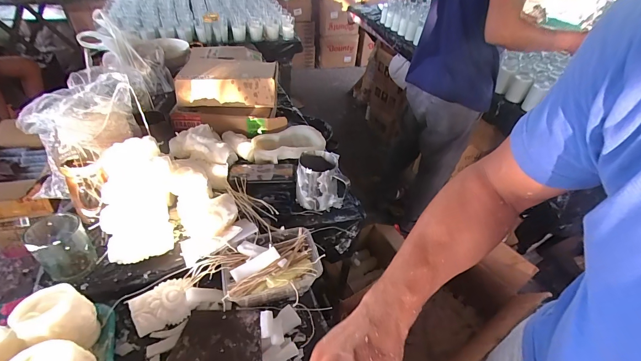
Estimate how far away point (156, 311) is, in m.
0.506
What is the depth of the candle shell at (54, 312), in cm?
45.8
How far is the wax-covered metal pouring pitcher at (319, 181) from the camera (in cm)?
69.0
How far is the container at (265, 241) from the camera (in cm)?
57.5
